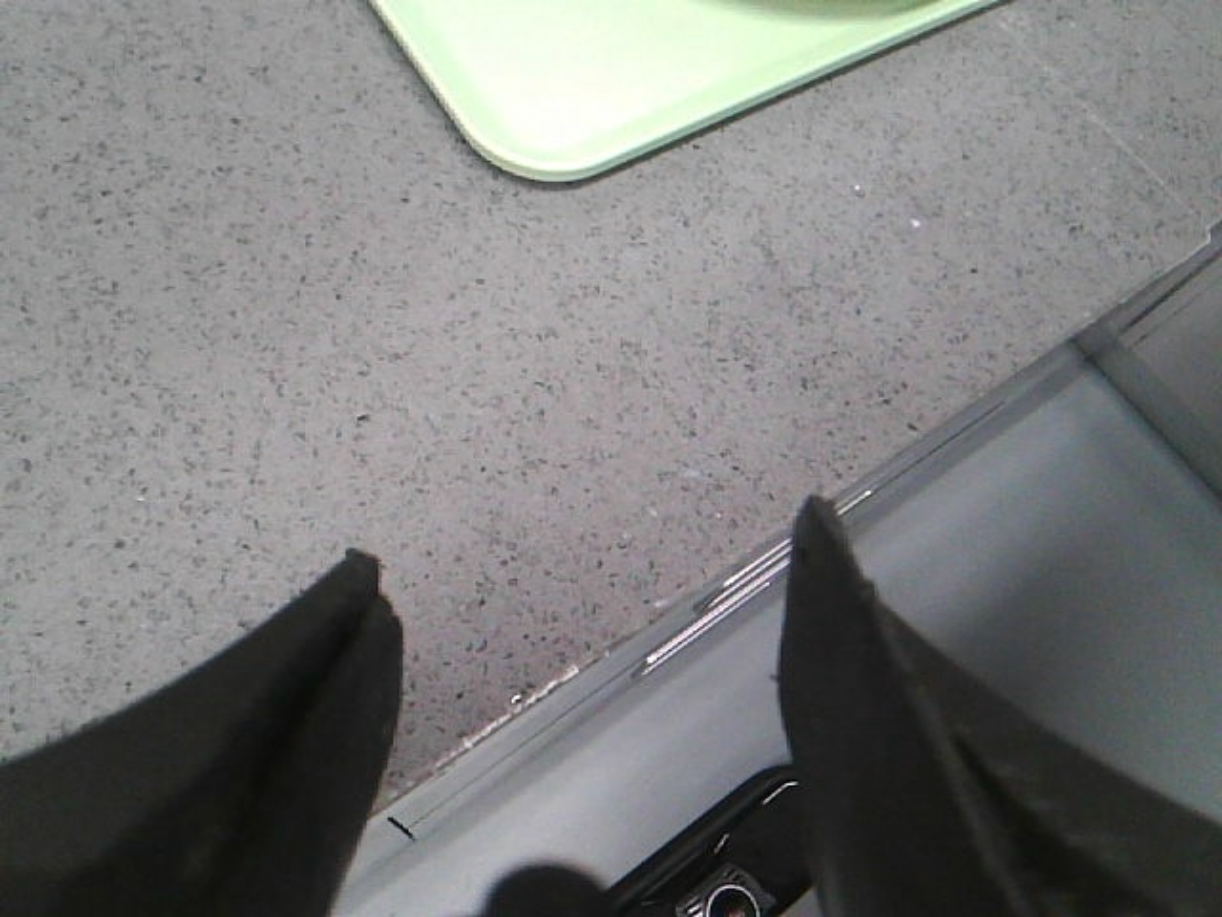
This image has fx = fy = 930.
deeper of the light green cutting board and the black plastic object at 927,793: light green cutting board
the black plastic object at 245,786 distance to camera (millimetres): 77
